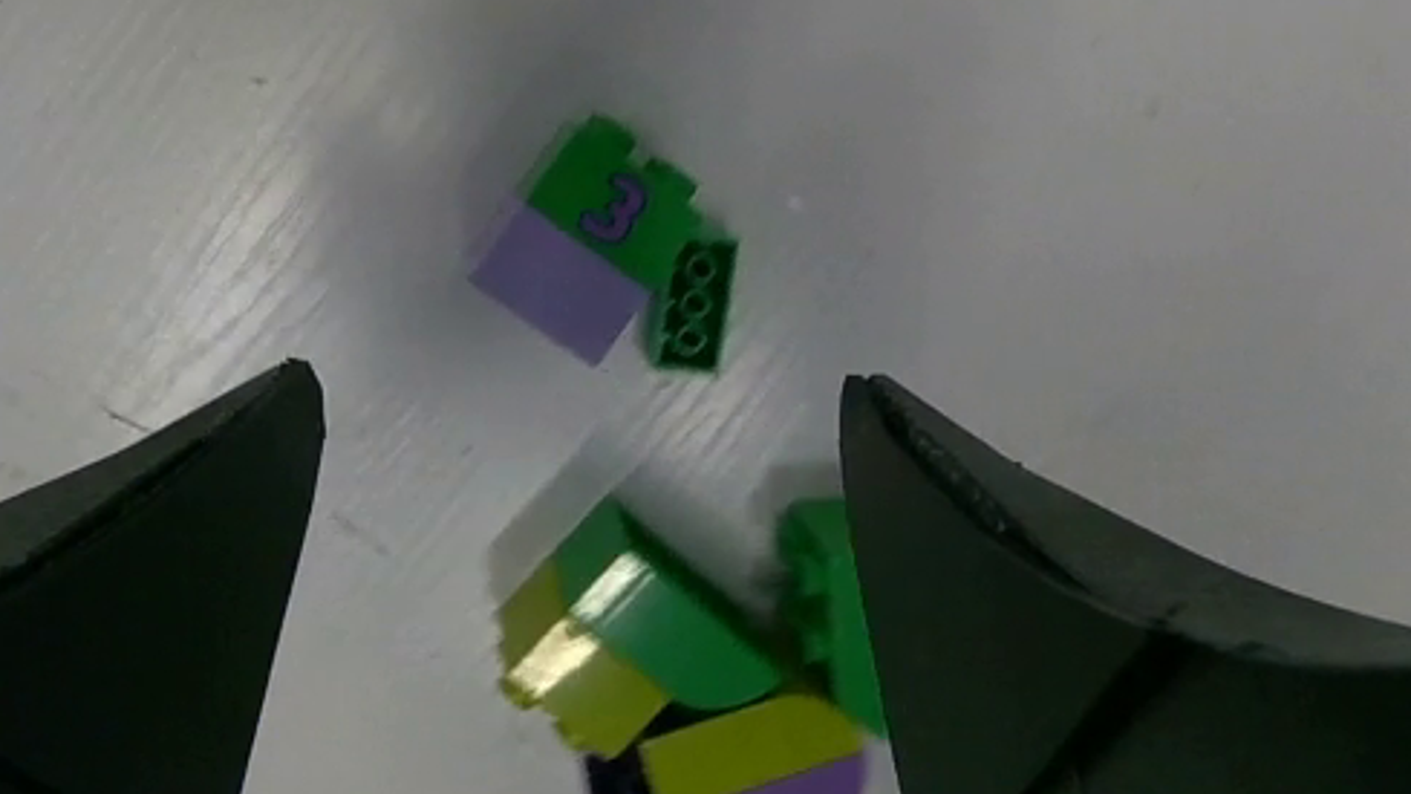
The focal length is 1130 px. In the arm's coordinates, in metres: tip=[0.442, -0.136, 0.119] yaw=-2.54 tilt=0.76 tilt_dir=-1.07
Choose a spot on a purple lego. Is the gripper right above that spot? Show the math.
Purple lego: pixel (546, 275)
Where the gripper would land: (558, 300)
Error right in the image ≈ -0.003 m
Error up in the image ≈ 0.004 m
Image right, in the arm's axes = (cos(yaw), sin(yaw)) = (cos(-2.54), sin(-2.54)) = (-0.824, -0.566)
Image up, in the arm's axes = (-sin(yaw), cos(yaw)) = (0.566, -0.824)
Move = error right × image right + error up × image up = -0.003 × (-0.824, -0.566) + 0.004 × (0.566, -0.824) = (0.005, -0.002) m
New position = tip + move = (0.442, -0.136) + (0.005, -0.002) = (0.447, -0.138) m
Length of the move = √(0.005² + (-0.002)²) = 0.005 m
Lined up (within 0.02 m)? 0.005 < 0.02, so yes
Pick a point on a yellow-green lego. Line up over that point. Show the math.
Yellow-green lego: pixel (598, 700)
Where the gripper would land: (558, 300)
Error right in the image ≈ 0.008 m
Error up in the image ≈ -0.087 m
Image right, in the arm's axes = (cos(yaw), sin(yaw)) = (cos(-2.54), sin(-2.54)) = (-0.824, -0.566)
Image up, in the arm's axes = (-sin(yaw), cos(yaw)) = (0.566, -0.824)
Move = error right × image right + error up × image up = 0.008 × (-0.824, -0.566) + (-0.087) × (0.566, -0.824) = (-0.056, 0.067) m
New position = tip + move = (0.442, -0.136) + (-0.056, 0.067) = (0.386, -0.069) m
Length of the move = √((-0.056)² + 0.067²) = 0.087 m
Lined up before the move (within 0.02 m)? 0.087 ≥ 0.02, so no
